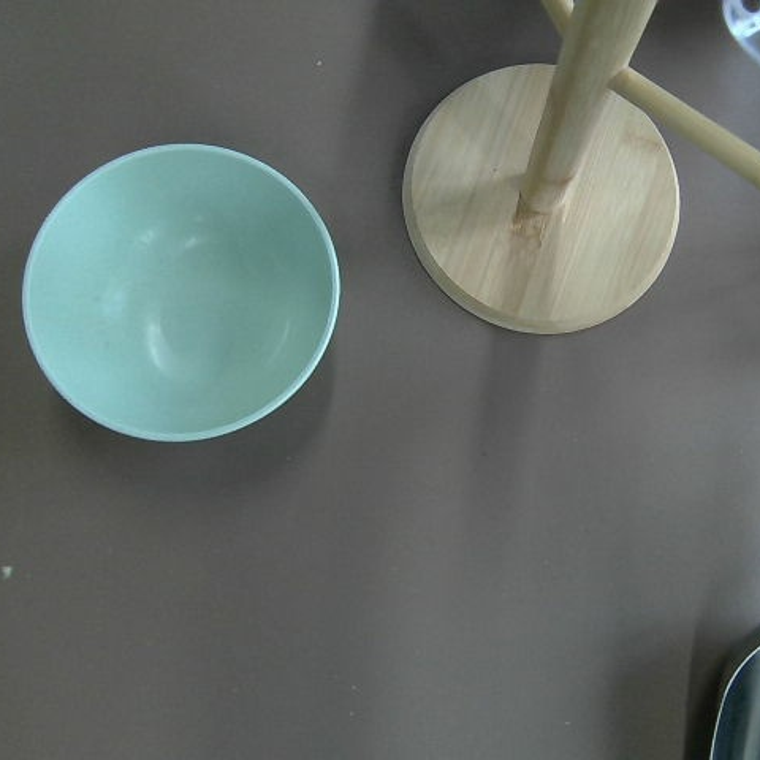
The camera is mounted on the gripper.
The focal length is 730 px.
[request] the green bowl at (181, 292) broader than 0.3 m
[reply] nope
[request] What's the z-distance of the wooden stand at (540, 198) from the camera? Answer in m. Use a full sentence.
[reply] The photo places the wooden stand at (540, 198) at a depth of 0.369 m.
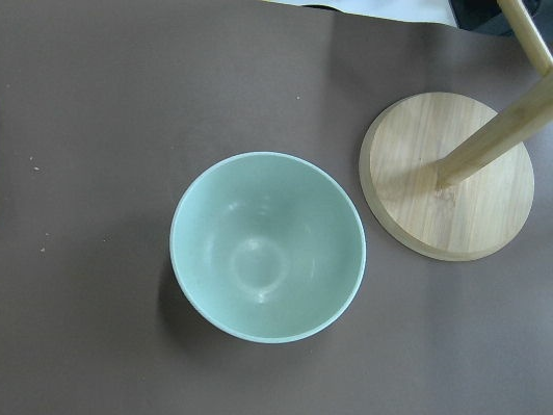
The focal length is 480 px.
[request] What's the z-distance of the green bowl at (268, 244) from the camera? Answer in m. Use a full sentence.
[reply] The photo places the green bowl at (268, 244) at a depth of 0.371 m.
